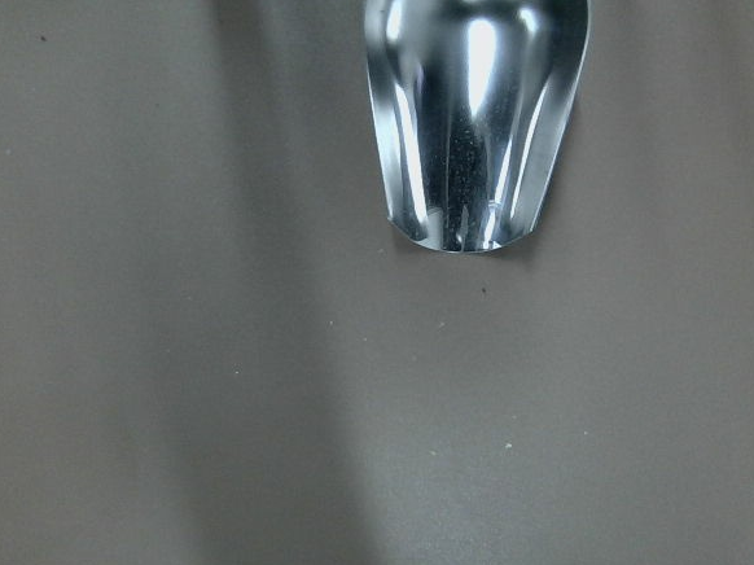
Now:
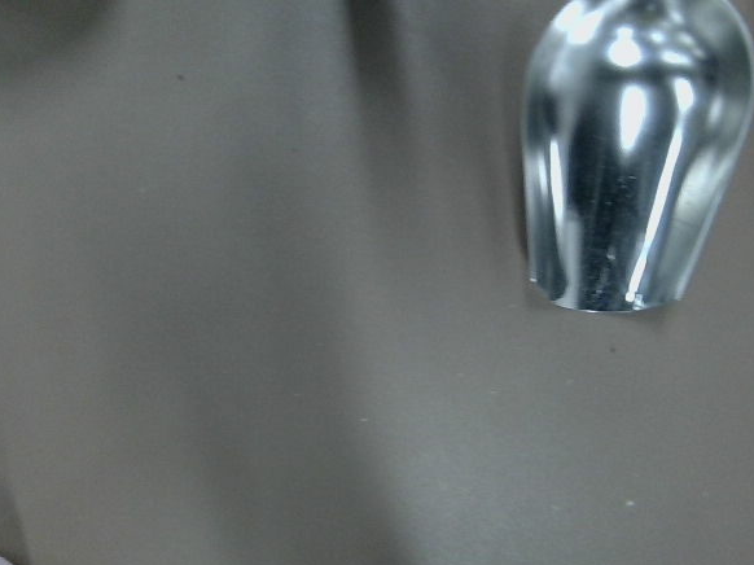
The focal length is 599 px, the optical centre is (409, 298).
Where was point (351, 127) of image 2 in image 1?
[207, 79]
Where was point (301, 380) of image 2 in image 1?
[170, 335]
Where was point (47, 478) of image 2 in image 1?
out of view
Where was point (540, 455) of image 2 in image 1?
[416, 400]
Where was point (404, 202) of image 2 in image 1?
[264, 151]
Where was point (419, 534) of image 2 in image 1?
[297, 487]
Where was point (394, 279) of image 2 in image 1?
[258, 228]
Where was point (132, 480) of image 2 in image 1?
[7, 444]
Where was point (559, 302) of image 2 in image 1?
[424, 244]
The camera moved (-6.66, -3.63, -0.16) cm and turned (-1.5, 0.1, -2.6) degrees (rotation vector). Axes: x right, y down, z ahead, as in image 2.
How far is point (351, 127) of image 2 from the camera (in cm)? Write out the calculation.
Same point in image 1: (207, 79)
Lens distortion: small
Corrected for the turn = (207, 79) rotated by (1.5, -0.1, 2.6) degrees = (214, 52)
Disparity in x = 214 - 351 = -137 px
Pixels from centre = 214 - 409 = -195 px
Depth = (focal length * move right - pixels from centre * move ahead) / disparity = (599 * (-6.66) - (-195) * (-0.16)) / (-137) = (-3989.34 - 31.2) / (-137) = -4020.54 / (-137) = 29.3 cm
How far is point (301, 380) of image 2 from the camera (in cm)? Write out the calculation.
Same point in image 1: (170, 335)
Lens distortion: small
Corrected for the turn = (170, 335) rotated by (1.5, -0.1, 2.6) degrees = (168, 308)
Disparity in x = 168 - 301 = -133 px
Pixels from centre = 168 - 409 = -241 px
Depth = (focal length * move right - pixels from centre * move ahead) / disparity = (599 * (-6.66) - (-241) * (-0.16)) / (-133) = (-3989.34 - 38.56) / (-133) = -4027.9 / (-133) = 30.3 cm
